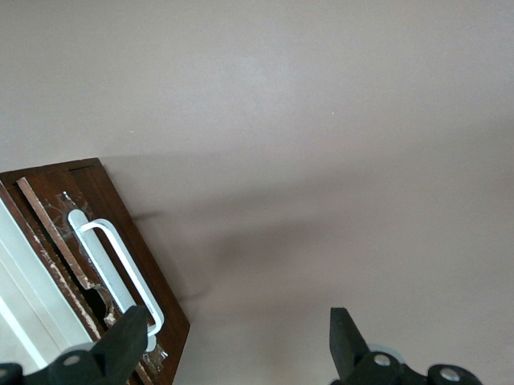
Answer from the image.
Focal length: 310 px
Counting only the direction the gripper points, the long white loop bar handle is ahead of the jaw tips by twenty-four centimetres.
The off-center distance of the long white loop bar handle from the gripper centerline is twenty-two centimetres left.
